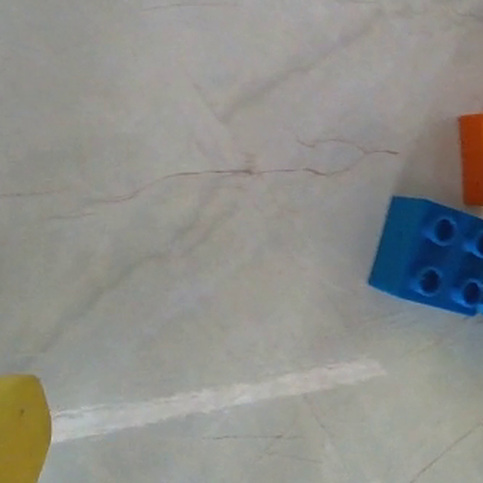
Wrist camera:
A vertical line starts at the photo's centre and slides sideways. To cross the stud-up blue lego at pixel (435, 255) before reaching a side edge, which way should it slide, right or left? right
If you counted objects on each side of the photo's vertical midline, which side's count, right or left, would include the stud-up blue lego at pixel (435, 255)? right
